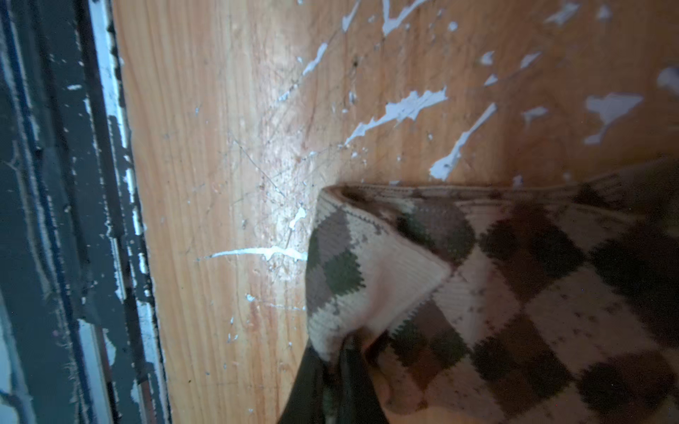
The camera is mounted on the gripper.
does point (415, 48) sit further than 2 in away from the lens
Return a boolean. True
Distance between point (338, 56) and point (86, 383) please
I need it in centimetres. They're about 23.7 cm apart.
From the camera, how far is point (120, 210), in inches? 4.9 in.
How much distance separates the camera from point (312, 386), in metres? The camera is 0.065 m from point (312, 386).
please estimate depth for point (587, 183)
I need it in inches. It's roughly 3.0 in from the lens.
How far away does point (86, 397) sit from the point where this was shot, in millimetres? About 156 mm.
